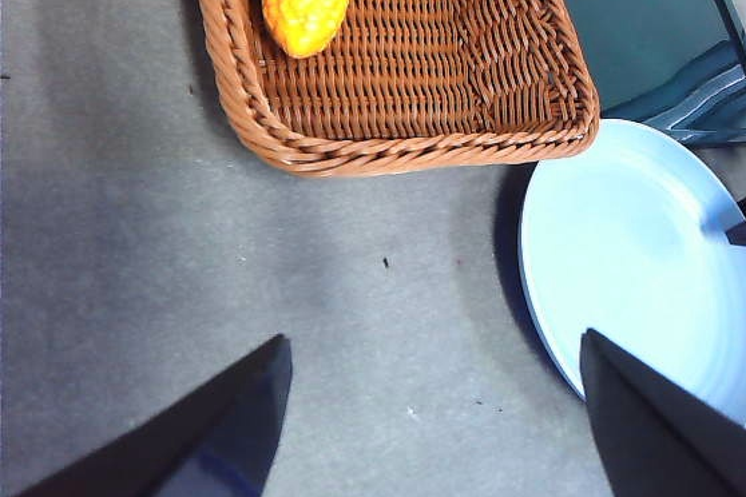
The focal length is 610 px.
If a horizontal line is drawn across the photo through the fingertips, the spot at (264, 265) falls above it.
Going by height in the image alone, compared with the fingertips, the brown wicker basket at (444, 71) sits higher.
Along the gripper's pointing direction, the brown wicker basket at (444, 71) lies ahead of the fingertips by 26.2 centimeters.
